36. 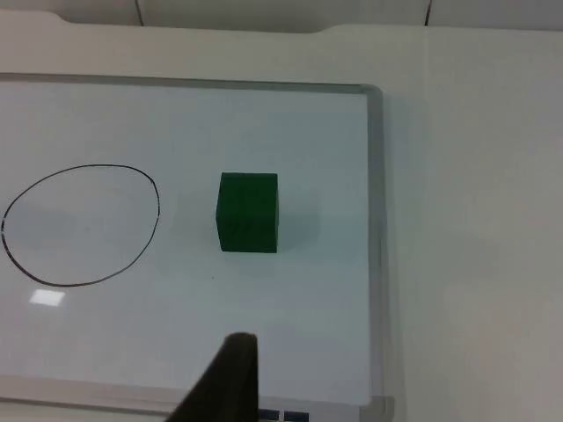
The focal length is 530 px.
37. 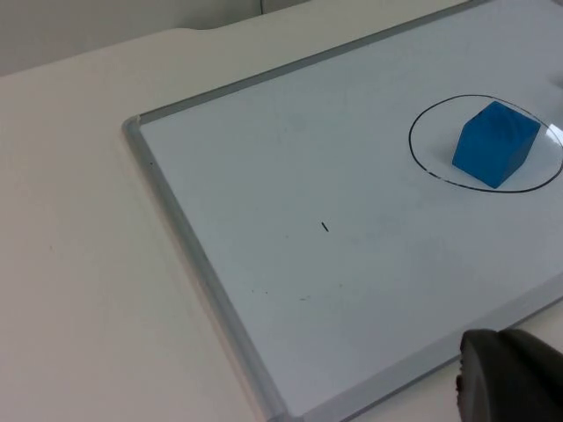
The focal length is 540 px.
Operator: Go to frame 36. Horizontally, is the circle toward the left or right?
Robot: Left.
